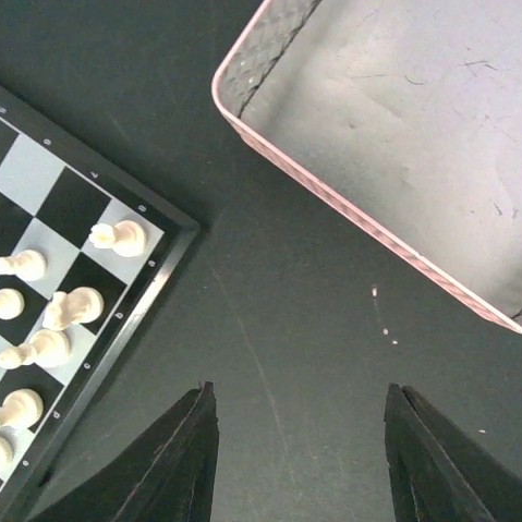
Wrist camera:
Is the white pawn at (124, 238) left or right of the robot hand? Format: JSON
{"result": "left"}
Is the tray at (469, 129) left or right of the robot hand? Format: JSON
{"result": "right"}
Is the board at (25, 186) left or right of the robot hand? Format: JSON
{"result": "left"}
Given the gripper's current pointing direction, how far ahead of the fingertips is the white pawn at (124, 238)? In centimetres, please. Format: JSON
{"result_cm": 11.2}
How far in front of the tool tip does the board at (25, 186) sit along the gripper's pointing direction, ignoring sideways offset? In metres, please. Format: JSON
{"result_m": 0.142}
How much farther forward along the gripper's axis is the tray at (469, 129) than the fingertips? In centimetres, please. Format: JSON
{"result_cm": 14.4}
